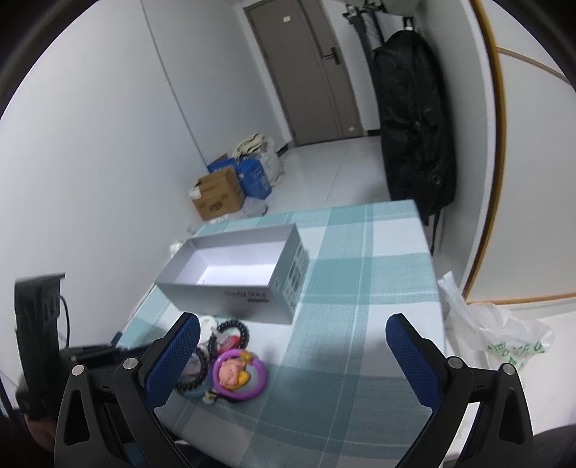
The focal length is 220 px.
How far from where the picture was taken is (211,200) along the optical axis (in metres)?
1.168

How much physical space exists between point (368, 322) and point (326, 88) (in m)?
2.465

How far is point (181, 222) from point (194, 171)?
34.8 cm

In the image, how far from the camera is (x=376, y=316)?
0.644 ft

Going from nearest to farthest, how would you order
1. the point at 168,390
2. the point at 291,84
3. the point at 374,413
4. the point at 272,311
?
the point at 168,390, the point at 374,413, the point at 272,311, the point at 291,84

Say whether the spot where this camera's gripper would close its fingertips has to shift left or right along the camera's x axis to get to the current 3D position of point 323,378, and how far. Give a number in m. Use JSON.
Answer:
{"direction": "right", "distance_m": 0.023}

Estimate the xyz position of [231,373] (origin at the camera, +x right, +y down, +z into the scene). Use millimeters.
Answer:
(-57, 111, 173)

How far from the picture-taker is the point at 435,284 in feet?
0.647

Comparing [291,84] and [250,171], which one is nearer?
[250,171]

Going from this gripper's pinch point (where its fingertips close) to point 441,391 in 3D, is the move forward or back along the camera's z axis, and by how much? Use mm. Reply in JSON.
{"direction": "back", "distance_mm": 79}

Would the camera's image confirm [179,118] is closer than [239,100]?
Yes

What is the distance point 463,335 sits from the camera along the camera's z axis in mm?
361

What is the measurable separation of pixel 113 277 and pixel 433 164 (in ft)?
4.076

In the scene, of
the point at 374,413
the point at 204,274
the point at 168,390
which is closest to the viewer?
the point at 168,390

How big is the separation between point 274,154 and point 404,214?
4.933ft

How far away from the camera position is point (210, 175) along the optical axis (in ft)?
3.987

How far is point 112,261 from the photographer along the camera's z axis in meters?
0.781

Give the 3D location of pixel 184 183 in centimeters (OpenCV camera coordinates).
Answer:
(-66.6, -40.3, 118.6)

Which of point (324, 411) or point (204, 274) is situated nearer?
point (324, 411)

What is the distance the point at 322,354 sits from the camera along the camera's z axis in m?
0.186

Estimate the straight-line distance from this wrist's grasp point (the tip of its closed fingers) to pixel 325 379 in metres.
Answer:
0.085

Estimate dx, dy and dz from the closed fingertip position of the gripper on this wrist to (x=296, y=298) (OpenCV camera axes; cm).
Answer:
(0.1, 1.6, 10.9)

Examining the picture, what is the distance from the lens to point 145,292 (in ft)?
3.105

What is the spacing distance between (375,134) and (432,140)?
2.120 m

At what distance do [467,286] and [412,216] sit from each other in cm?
26.7

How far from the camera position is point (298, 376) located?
175 millimetres

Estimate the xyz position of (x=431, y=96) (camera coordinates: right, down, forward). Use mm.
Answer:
(257, -290, 282)
